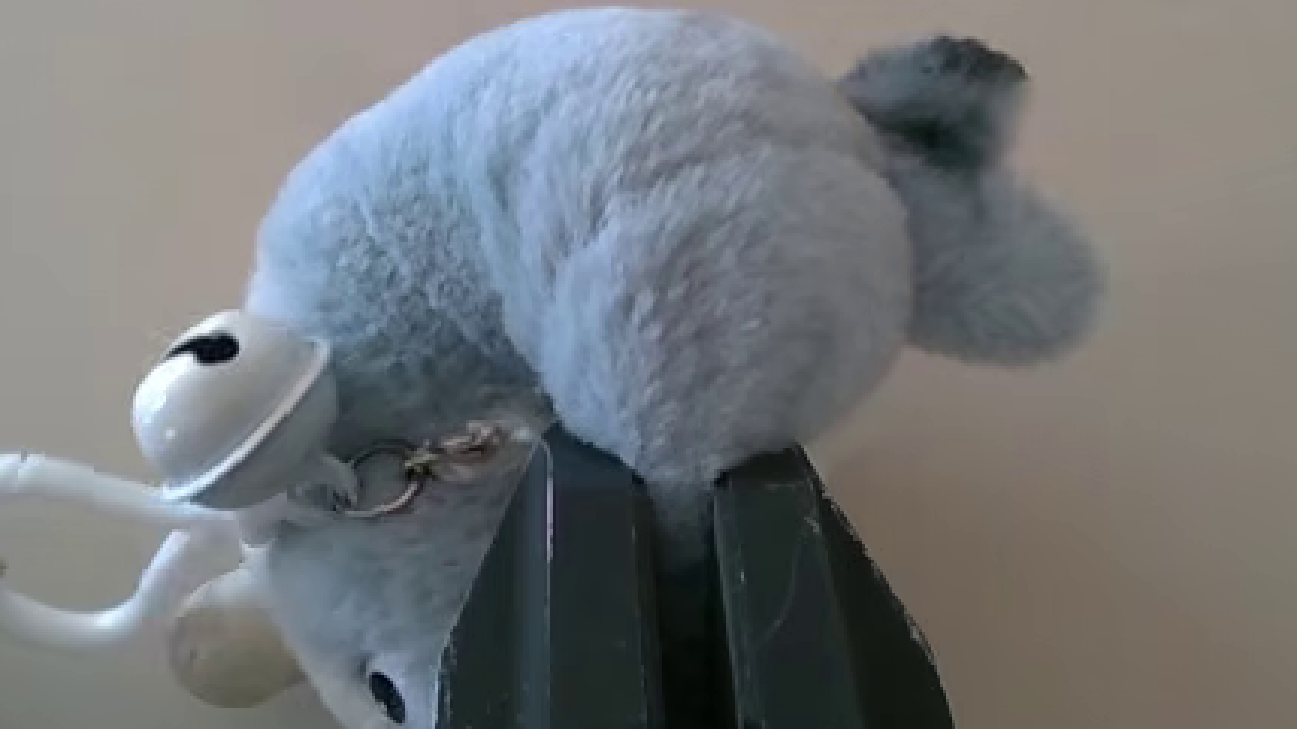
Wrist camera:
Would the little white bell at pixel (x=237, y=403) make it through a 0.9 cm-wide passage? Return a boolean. False
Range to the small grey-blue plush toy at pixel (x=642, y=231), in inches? 4.5 in
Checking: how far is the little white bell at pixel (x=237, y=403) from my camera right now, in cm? 12.2 cm
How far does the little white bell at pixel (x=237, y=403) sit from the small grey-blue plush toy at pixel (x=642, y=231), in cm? 4.5 cm
